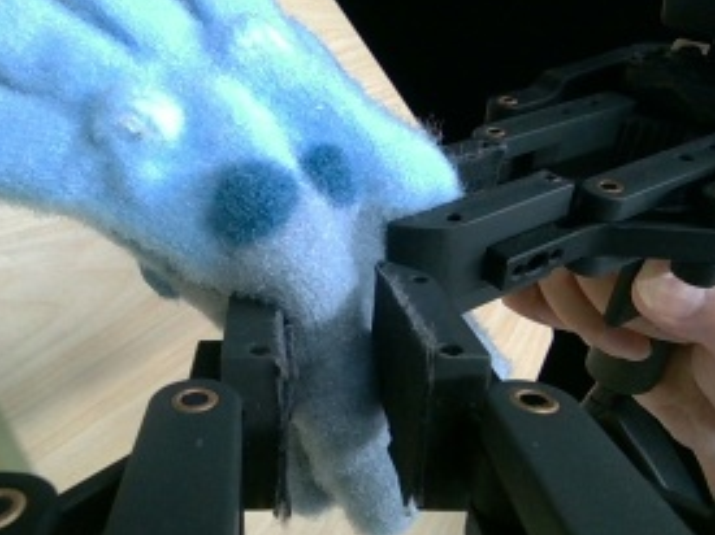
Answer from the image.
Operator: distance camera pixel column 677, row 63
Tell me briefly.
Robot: The camera is separated from pixel column 677, row 63 by 0.173 m.
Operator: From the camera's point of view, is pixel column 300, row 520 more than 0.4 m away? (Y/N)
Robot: N
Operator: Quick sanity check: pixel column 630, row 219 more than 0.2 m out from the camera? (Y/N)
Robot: N
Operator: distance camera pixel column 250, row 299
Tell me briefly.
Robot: The distance from the camera to pixel column 250, row 299 is 0.085 m.
